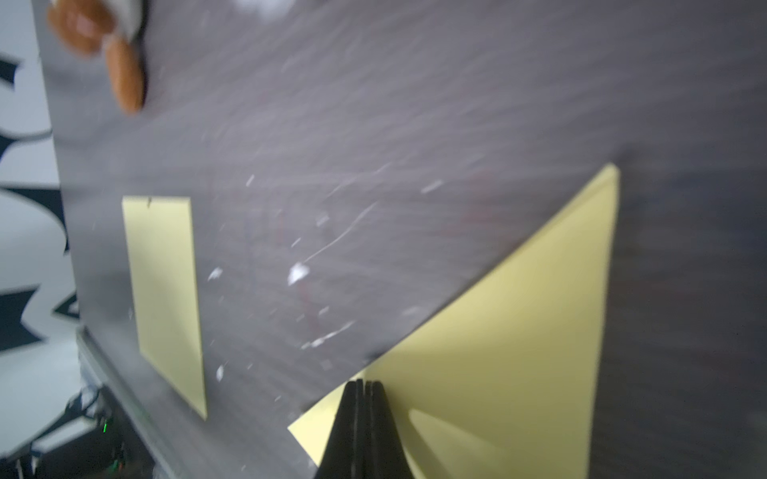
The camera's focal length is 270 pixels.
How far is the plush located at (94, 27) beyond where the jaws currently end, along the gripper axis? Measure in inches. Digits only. 5.1
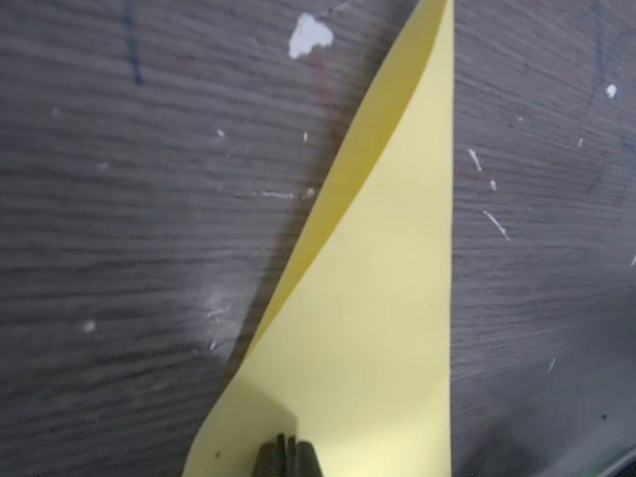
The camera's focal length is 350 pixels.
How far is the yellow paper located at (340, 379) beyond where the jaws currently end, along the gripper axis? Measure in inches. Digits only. 0.3
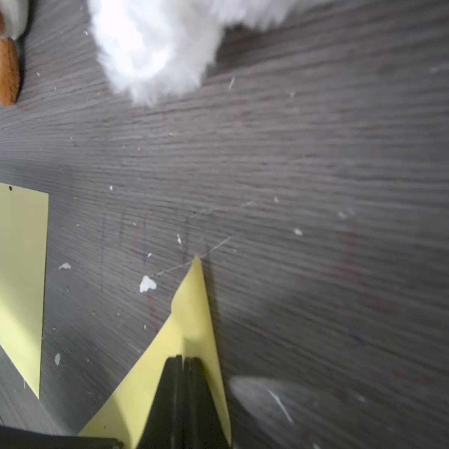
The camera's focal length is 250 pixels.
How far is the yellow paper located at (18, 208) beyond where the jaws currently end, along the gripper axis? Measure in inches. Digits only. 4.9
